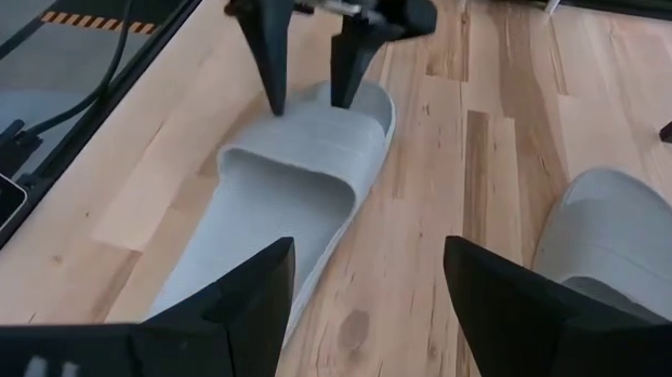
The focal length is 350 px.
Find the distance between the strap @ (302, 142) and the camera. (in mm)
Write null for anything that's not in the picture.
226

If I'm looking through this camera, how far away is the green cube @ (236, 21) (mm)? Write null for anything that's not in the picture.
null

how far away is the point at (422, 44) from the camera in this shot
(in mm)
385

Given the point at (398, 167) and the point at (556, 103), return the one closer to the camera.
point at (398, 167)

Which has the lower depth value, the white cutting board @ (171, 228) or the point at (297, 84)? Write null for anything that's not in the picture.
null

